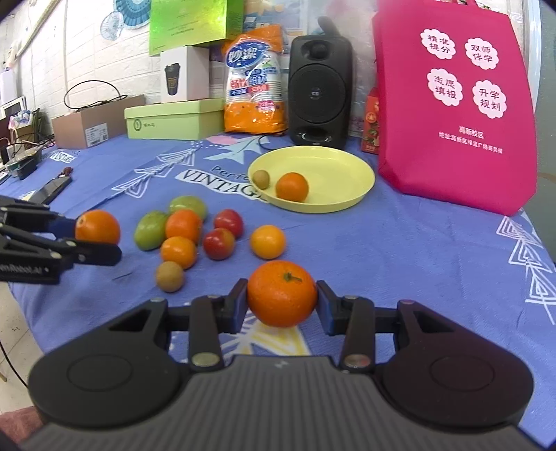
Estimate the camera's range to the small brown fruit located at x=261, y=179. Give it in cm.
35.4 centimeters
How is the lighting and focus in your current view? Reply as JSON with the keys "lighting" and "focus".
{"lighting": "bright and even", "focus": "mostly sharp"}
In terms of distance to the camera, which is greater: the yellow plate located at x=342, y=170 or the point located at x=288, y=277?
the yellow plate
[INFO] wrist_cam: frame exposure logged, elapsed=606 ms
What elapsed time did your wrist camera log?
The logged elapsed time was 606 ms.
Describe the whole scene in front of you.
A table with a blue patterned covering holds a loose group of round fruits in orange, red, green and brown, with a pale yellow dish behind them. A black gripper is at the bottom around an orange fruit, and another dark gripper reaches in from the left. Boxes, a black speaker, an orange and white bag and a large pinkish-red bag with white flower shapes stand toward the back.
What is the depth value of the surface at x=501, y=212? Give it in cm.
30.5 centimeters
What's the distance to the surface at x=275, y=252 from the camera position? Give it in cm.
23.8 centimeters
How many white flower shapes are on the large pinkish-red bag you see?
Four flower shapes
